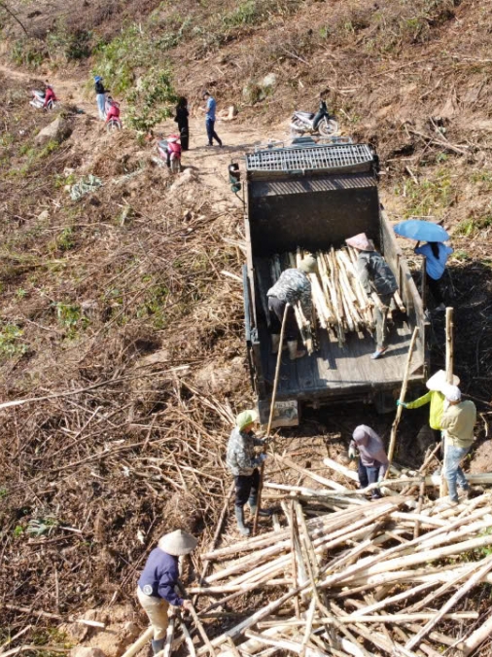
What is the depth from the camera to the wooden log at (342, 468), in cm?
759.0
